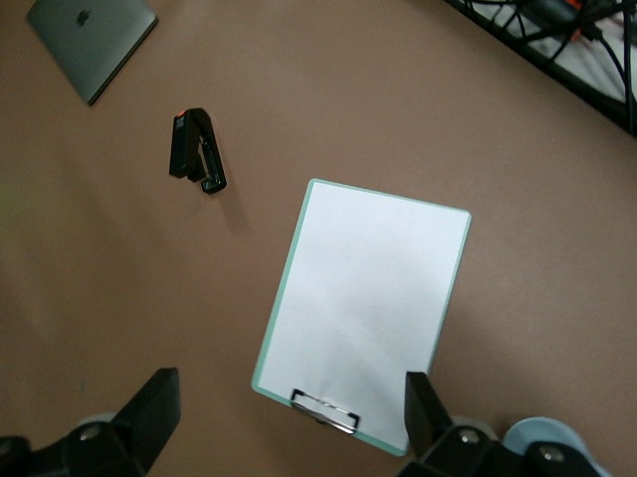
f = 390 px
Q1. Can the hand, opened 4 inches, get around the clipboard?
A1. No.

Q2. please estimate depth for the clipboard
Use inches.
A2. ~20 inches.

